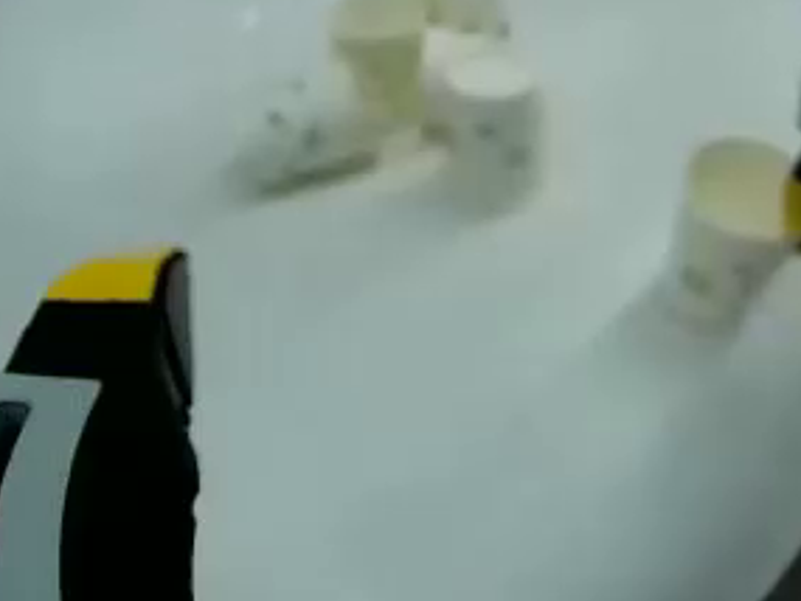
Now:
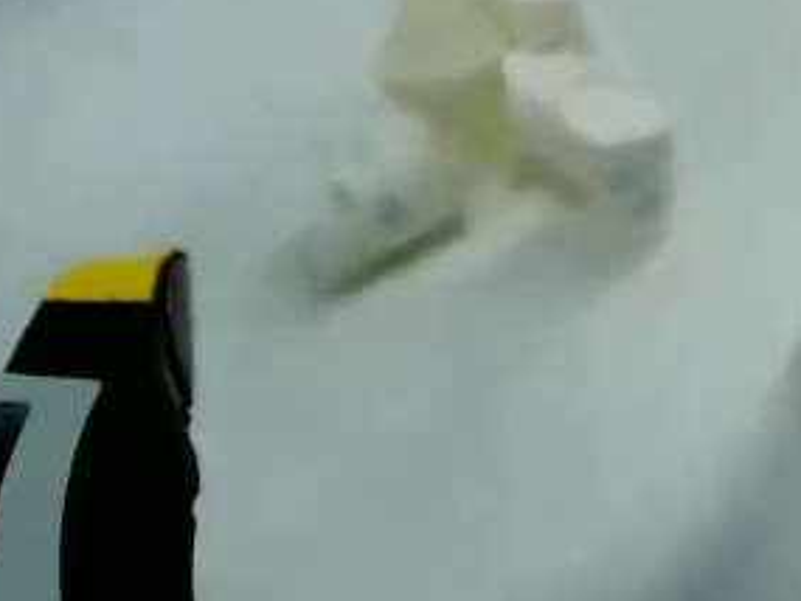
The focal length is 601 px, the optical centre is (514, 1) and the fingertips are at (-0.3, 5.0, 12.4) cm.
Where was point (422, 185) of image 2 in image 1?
[343, 123]
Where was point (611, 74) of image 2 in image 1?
[509, 53]
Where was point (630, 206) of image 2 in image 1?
[500, 156]
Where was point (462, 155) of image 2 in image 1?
[381, 105]
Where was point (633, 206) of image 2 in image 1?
[502, 157]
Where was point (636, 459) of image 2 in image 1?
[467, 367]
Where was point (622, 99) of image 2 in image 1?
[502, 69]
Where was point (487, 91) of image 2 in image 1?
[408, 55]
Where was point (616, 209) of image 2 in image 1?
[486, 156]
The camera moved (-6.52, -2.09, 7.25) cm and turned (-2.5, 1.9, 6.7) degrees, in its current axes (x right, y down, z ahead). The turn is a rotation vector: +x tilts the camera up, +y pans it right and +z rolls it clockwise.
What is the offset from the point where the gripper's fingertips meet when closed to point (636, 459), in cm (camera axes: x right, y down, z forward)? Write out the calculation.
Same point in image 1: (467, 367)
Lens distortion: too large to triangulate
Depth by eye: about 19.1 cm
Right of the camera: about 5.0 cm
Down from the camera: about 19.0 cm
Offset = (right, down, depth) - fingertips = (5.0, 19.0, 19.1) - (-0.3, 5.0, 12.4) = (5.3, 14.0, 6.7) cm
Between the fingers? no
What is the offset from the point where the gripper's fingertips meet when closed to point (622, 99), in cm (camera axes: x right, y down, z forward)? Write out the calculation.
Same point in image 1: (502, 69)
Lens distortion: small
With the camera's turn undone = (502, 69) rotated by (2.5, -1.9, -6.7) degrees = (489, 45)
Shift in x = 489 - 622 = -133 px
Pixels from centre = 489 - 514 = -25 px
Depth = (focal length * move right - pixels from centre * move ahead) / shift = (601 * (-6.52) - (-25) * 7.25) / (-133) = (-3918.52 - (-181.25)) / (-133) = -3737.27 / (-133) = 28.1 cm
Right of the camera: about 5.2 cm
Down from the camera: about 4.7 cm
Offset = (right, down, depth) - fingertips = (5.2, 4.7, 28.1) - (-0.3, 5.0, 12.4) = (5.5, -0.3, 15.7) cm
Between the fingers? no
